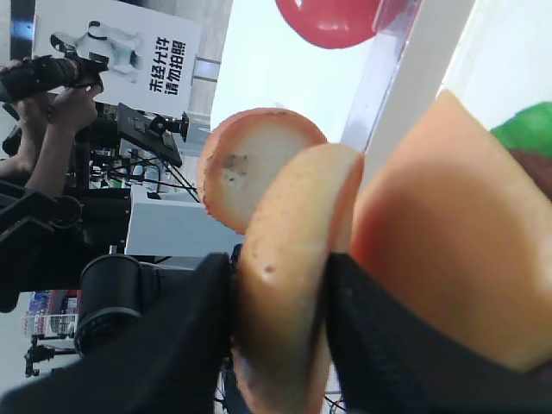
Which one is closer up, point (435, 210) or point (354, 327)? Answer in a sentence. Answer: Between point (435, 210) and point (354, 327), the one that comes first in depth is point (354, 327).
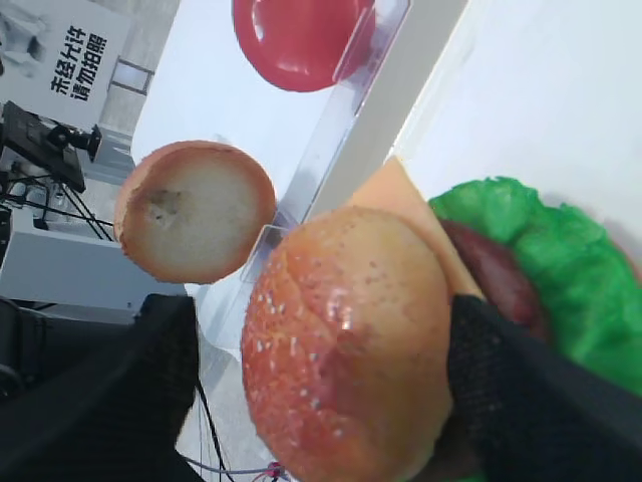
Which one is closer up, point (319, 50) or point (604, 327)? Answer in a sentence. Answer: Between point (319, 50) and point (604, 327), the one that comes first in depth is point (604, 327).
